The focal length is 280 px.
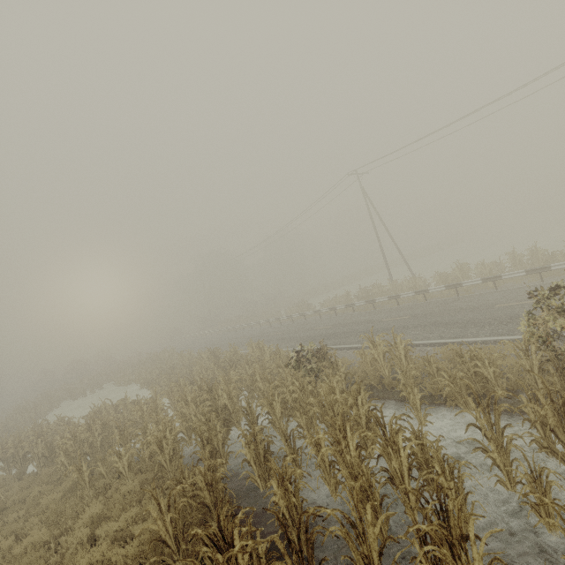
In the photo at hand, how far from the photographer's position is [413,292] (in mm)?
19312

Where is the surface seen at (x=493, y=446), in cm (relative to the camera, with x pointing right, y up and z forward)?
(365, -284, 489)

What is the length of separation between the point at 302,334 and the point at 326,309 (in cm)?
511

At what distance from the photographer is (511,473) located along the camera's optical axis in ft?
15.4

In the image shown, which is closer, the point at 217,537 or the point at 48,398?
the point at 217,537

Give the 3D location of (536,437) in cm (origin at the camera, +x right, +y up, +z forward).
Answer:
(449, -274, 500)

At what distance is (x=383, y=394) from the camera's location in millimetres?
9492

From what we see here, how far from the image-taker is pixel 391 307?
66.8 ft

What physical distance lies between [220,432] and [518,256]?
1935cm

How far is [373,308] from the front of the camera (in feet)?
75.8

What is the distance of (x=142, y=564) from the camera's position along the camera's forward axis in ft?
19.8

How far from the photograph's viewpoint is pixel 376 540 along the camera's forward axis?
3762 millimetres

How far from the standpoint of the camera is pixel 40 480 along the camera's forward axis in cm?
1089

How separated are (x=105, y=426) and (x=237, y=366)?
21.0 ft

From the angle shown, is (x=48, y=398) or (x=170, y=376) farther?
(x=48, y=398)

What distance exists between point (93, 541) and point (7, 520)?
16.7 ft

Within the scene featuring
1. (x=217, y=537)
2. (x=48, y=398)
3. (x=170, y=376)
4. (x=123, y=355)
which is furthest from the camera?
(x=123, y=355)

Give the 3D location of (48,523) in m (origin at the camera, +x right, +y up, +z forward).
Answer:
(-6.71, -6.89, 8.09)

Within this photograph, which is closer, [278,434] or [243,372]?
[278,434]

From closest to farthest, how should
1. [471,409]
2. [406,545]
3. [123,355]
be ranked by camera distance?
[406,545]
[471,409]
[123,355]

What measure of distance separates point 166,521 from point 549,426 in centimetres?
700

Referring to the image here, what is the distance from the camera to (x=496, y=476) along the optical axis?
490cm
